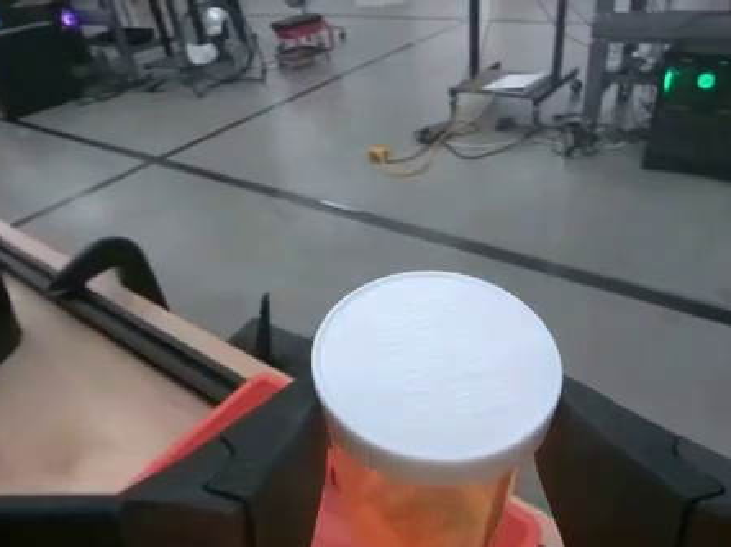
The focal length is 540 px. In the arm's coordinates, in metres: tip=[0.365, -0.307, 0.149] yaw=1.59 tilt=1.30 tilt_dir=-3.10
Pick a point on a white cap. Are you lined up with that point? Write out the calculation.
White cap: pixel (436, 367)
Going straight down, the gripper lands at: (429, 388)
Offset right in the image ≈ 0.001 m
Offset up in the image ≈ -0.011 m (as if seen from straight overhead; perspective puts the point's pixel above the landing spot)
Image right, in the arm's axes = (cos(yaw), sin(yaw)) = (cos(1.59), sin(1.59)) = (-0.019, 1.000)
Image up, in the arm's axes = (-sin(yaw), cos(yaw)) = (-1.000, -0.019)
Move = offset right × image right + offset up × image up = 0.001 × (-0.019, 1.000) + (-0.011) × (-1.000, -0.019) = (0.011, 0.001) m
New position = tip + move = (0.365, -0.307) + (0.011, 0.001) = (0.376, -0.306) m
Length of the move = √(0.011² + 0.001²) = 0.011 m
Lined up (within 0.02 m)? 0.011 < 0.02, so yes
